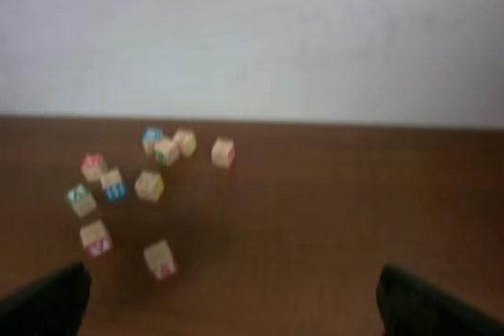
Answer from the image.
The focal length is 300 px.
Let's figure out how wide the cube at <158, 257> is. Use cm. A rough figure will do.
about 3 cm
